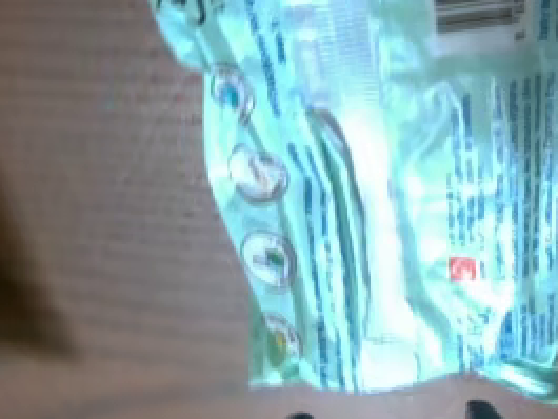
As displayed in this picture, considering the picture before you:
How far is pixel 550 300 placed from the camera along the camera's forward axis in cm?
12.4

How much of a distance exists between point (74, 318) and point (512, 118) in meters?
0.137

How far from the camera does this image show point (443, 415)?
0.190 metres

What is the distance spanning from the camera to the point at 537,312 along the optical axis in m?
0.125

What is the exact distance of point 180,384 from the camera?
0.204 m

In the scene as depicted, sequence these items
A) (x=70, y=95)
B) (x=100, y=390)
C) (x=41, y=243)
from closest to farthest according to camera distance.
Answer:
1. (x=70, y=95)
2. (x=41, y=243)
3. (x=100, y=390)

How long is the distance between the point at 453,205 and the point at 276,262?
0.112ft

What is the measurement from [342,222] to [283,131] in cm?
1.9

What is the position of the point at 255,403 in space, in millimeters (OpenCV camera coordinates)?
(-6, 57, 202)

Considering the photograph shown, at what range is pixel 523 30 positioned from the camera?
0.333 feet

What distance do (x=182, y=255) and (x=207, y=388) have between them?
4.8 centimetres

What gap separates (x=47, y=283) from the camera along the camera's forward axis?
0.627 ft

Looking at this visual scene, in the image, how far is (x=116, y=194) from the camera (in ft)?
0.555

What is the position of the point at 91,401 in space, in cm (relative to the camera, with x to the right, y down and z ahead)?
(-5.6, 5.8, 21.7)

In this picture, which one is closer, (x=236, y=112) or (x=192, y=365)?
(x=236, y=112)

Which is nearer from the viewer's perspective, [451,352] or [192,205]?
[451,352]

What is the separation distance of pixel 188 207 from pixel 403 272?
63 mm

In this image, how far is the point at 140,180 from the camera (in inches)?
6.51

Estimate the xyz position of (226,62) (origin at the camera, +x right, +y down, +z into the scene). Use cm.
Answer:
(-0.8, -2.4, 11.3)

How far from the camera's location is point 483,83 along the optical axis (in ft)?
0.346

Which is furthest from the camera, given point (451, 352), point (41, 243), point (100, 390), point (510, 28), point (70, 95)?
point (100, 390)

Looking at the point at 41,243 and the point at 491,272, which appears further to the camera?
the point at 41,243

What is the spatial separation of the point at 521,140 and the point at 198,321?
107 mm
